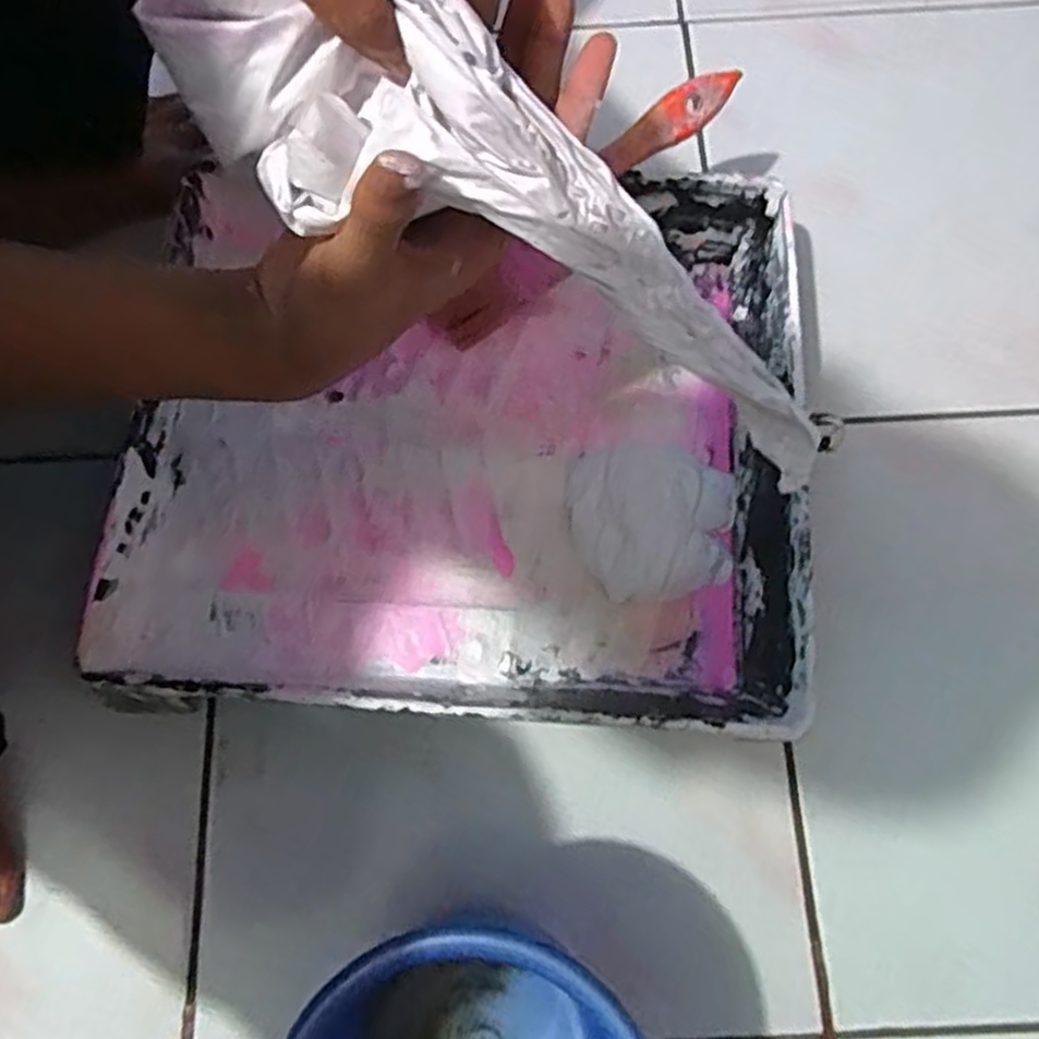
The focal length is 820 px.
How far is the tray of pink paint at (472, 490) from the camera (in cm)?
44.9
